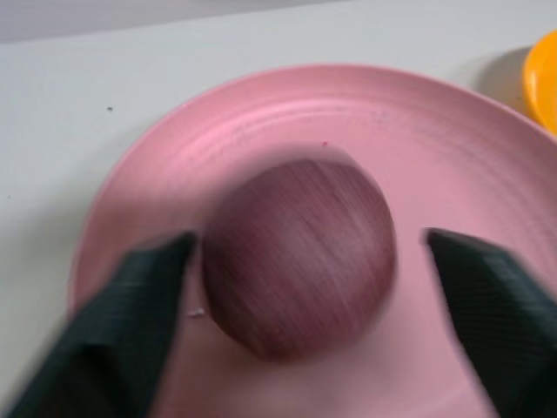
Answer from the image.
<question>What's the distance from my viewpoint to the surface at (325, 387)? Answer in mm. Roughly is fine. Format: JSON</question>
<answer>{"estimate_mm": 105}</answer>
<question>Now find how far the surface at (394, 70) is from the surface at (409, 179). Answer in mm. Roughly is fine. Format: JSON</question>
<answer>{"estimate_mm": 61}</answer>
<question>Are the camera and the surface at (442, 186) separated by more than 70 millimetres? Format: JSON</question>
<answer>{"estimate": true}</answer>
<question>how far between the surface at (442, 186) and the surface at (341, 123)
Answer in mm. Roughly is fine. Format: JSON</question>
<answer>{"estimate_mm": 62}</answer>
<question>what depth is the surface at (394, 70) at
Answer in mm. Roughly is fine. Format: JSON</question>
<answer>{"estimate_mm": 182}</answer>
